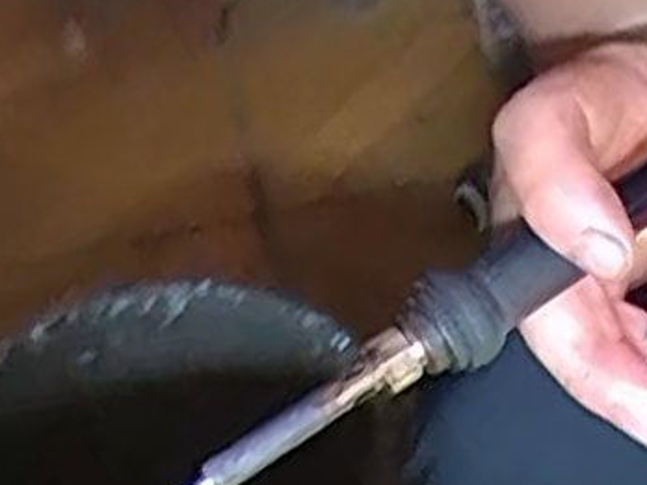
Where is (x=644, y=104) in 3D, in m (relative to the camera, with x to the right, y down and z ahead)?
(0.079, -0.034, 0.303)

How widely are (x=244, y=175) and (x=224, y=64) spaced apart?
0.27m

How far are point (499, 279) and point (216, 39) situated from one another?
119.8 centimetres

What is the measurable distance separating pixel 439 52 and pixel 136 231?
43.7 centimetres

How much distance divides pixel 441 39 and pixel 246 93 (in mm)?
234

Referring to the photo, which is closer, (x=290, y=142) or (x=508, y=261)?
(x=508, y=261)

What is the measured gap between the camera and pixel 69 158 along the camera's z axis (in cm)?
128.9

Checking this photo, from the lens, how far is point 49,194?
1264mm

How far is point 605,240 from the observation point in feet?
0.86

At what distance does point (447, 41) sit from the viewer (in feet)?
4.62

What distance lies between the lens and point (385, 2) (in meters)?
1.49

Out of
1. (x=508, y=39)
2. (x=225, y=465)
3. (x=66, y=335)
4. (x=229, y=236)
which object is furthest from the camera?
(x=229, y=236)

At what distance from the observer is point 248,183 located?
1.22 m

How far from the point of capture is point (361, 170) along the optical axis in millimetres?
1250

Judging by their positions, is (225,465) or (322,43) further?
(322,43)

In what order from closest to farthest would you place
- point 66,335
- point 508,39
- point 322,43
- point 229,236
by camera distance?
point 66,335
point 508,39
point 229,236
point 322,43

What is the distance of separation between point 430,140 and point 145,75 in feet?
1.08

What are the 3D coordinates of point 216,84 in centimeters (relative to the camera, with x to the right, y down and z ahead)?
(-12.4, -18.4, 142.7)

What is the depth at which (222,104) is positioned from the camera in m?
1.44

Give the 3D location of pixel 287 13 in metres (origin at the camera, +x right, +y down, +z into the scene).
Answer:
(-0.043, -0.272, 1.461)

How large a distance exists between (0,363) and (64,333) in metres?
0.04

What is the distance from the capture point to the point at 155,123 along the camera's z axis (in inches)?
54.43

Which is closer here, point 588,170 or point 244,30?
point 588,170
